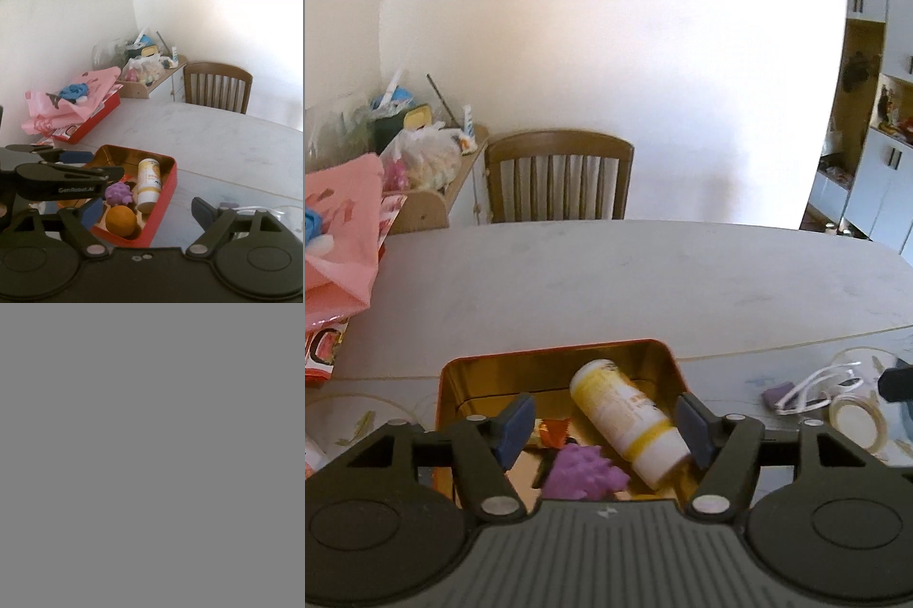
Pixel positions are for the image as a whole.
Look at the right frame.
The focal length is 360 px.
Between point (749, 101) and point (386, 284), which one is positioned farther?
point (749, 101)

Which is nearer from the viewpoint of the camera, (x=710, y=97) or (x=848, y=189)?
(x=710, y=97)

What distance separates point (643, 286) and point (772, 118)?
109.1cm

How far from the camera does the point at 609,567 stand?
1.67 inches

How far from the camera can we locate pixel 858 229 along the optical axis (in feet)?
7.29

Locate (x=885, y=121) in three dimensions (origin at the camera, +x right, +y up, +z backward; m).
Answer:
(2.042, 1.366, -1.793)

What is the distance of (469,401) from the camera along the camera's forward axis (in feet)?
0.94

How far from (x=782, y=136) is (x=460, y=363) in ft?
4.54

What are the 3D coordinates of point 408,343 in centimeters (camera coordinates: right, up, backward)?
(-21.9, -4.2, -34.7)

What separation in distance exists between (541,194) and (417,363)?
0.88 m

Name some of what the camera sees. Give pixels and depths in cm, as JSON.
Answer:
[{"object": "bottle", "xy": [634, 421], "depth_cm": 23.9}, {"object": "loose tape roll", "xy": [857, 419], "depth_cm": 28.1}]

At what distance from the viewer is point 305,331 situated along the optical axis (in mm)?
201

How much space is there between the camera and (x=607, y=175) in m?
1.08

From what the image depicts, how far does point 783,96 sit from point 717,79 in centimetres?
28.7

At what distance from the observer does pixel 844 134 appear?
7.860ft

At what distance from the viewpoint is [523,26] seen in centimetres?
79.7

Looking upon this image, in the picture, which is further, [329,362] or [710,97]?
[710,97]

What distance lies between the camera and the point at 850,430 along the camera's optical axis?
0.27 meters
